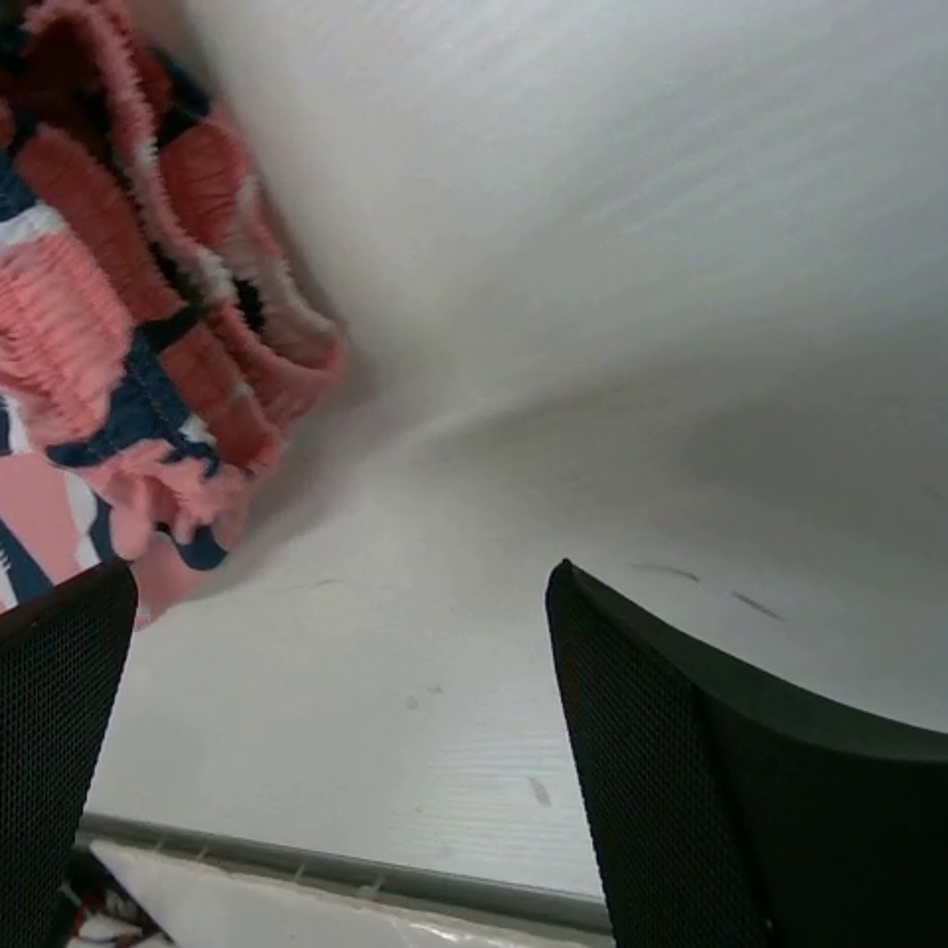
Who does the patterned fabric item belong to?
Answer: I can't tell from the photo.
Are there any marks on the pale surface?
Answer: Yes, a few small marks.
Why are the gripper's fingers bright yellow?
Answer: They aren't yellow; they're black.
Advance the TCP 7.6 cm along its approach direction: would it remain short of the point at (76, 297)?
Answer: No
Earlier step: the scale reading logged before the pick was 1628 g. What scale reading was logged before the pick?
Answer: 1628 g
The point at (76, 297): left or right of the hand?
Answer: Left
